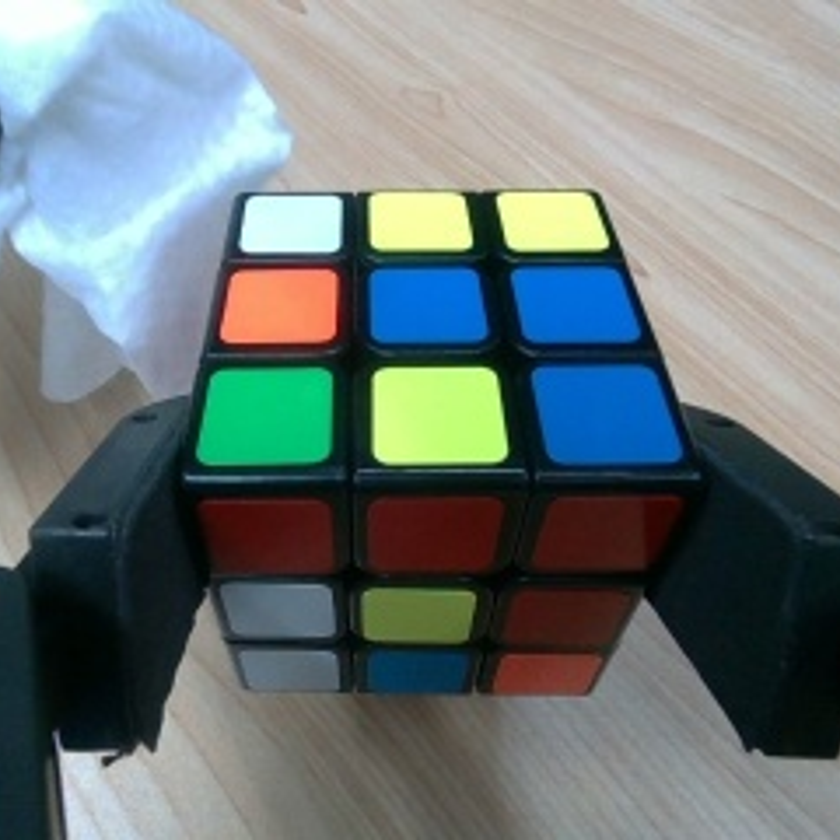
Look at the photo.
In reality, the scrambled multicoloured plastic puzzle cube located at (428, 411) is 0.047 m wide.
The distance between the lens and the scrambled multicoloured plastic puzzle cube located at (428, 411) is 0.074 m.
